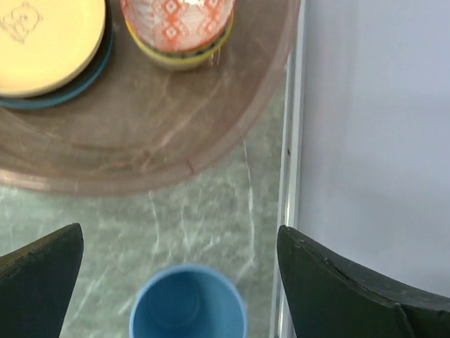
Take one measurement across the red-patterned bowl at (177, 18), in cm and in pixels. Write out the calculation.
True span ≈ 10.8 cm
Opposite edges: (124, 18), (229, 18)
Span in the image = 229 − 124 = 105 px
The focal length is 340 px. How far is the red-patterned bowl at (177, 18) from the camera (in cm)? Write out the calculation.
Distance = focal length × true span ÷ span in the image = 340 × 10.8 ÷ 105 = 35.0 cm
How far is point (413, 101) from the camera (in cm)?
30.4
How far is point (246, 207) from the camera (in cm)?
44.7
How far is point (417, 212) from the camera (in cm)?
29.1
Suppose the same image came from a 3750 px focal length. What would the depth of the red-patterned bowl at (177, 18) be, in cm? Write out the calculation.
Distance = focal length × true span ÷ span in the image = 3750 × 10.8 ÷ 105 = 385.7 cm
